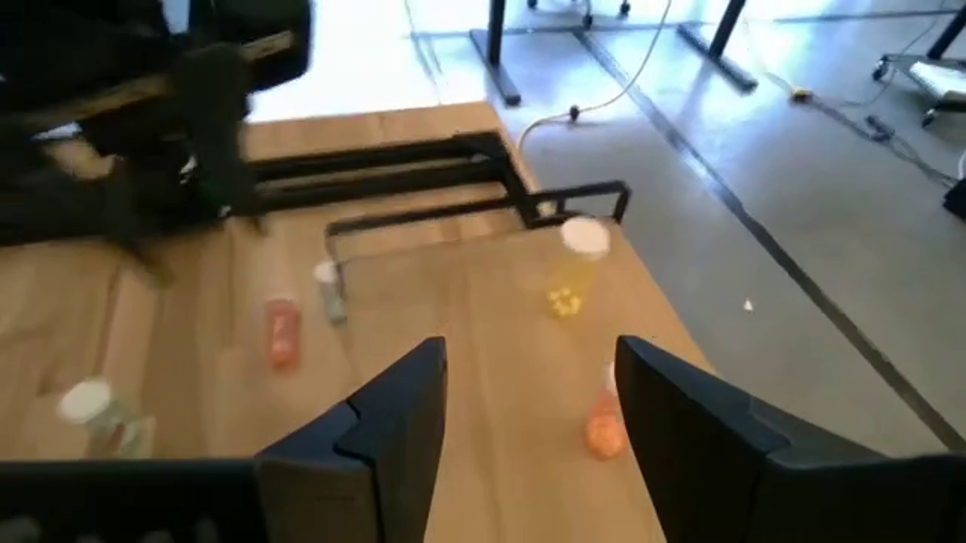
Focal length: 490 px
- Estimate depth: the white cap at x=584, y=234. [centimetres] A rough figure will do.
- 26 centimetres from the camera.
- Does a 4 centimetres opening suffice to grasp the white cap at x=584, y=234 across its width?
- yes
